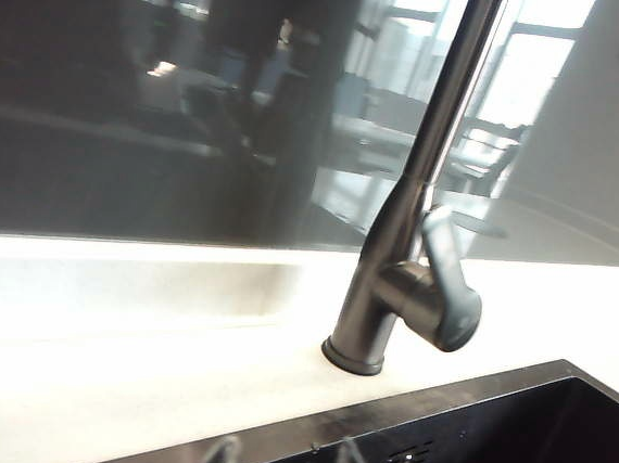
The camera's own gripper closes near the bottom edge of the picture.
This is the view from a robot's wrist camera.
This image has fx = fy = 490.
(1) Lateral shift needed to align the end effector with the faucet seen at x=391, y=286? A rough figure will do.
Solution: right: 4 centimeters
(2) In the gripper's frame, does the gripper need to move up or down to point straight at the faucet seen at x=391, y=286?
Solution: down
